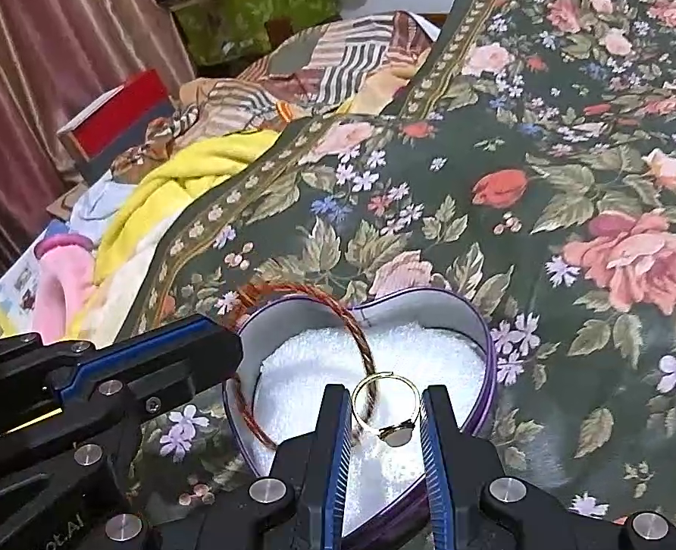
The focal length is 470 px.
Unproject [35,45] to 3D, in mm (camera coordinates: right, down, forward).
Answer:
(-1090, -810, 1259)

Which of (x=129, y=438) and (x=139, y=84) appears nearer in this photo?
(x=129, y=438)

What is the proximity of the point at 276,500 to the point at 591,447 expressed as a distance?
4.95 inches

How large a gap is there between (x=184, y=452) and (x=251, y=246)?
12.3 cm

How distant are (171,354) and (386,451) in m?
0.076

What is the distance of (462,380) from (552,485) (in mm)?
53

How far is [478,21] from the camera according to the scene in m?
0.486

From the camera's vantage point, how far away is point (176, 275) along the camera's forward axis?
273 millimetres

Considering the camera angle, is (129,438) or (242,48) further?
(242,48)

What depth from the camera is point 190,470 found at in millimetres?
182

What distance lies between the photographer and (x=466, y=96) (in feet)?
1.431

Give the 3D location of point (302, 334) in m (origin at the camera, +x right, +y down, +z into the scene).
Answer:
(-0.015, 0.024, 0.192)

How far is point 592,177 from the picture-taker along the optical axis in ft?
0.664

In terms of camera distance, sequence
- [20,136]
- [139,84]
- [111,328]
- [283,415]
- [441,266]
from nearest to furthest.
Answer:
[283,415] → [441,266] → [111,328] → [139,84] → [20,136]

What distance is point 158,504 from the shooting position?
6.83 inches

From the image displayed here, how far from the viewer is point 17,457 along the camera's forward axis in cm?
8.4

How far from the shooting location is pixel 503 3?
0.475 meters

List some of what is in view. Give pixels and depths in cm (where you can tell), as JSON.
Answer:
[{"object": "thin gold ring", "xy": [380, 382]}, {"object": "heart-shaped tin", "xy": [478, 333], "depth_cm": 15.9}]
